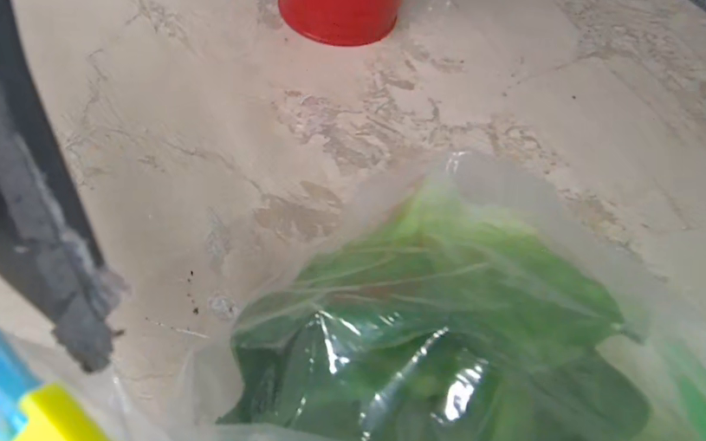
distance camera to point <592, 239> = 399 mm
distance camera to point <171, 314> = 294 mm
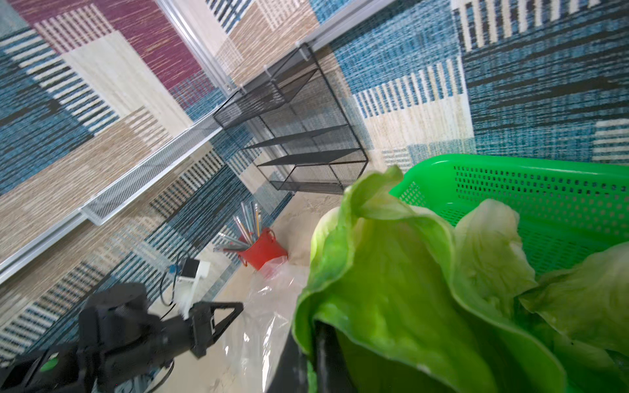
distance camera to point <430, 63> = 379 mm
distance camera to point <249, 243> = 594 mm
